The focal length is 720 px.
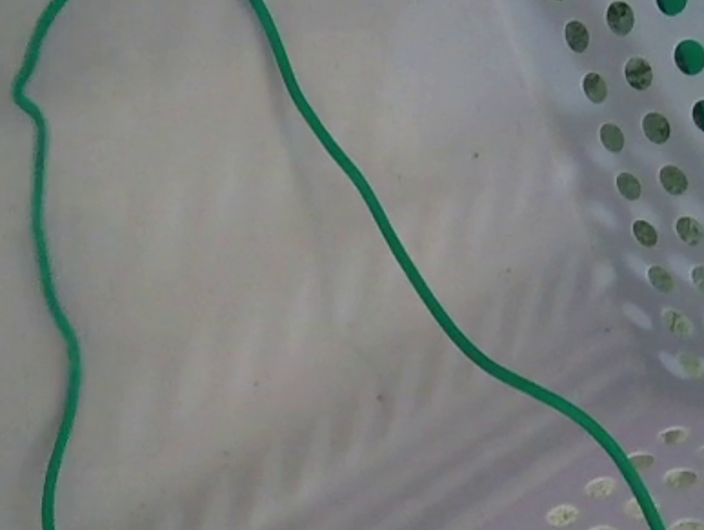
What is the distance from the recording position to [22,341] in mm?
164

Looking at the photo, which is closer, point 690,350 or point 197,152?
point 197,152

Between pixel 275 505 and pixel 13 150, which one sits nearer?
pixel 13 150

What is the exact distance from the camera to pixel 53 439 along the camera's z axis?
167 mm

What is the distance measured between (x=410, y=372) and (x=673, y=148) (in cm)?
8.9

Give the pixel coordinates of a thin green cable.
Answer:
(370, 197)

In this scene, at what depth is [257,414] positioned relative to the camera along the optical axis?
187 mm

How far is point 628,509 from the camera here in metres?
0.196

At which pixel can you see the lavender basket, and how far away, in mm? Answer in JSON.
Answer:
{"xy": [703, 181], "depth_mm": 180}

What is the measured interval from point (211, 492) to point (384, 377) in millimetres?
57

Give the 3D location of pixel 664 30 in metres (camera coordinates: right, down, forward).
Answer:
(0.071, -0.053, 0.170)

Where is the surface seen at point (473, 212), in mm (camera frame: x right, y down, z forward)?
(35, -15, 210)

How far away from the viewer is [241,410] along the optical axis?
18.5 cm

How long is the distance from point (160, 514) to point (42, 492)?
30mm

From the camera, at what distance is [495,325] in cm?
21.4

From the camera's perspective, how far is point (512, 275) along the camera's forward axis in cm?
21.5

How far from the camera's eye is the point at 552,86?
20.6 cm

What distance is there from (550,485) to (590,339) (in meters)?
0.047

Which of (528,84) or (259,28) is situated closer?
(259,28)
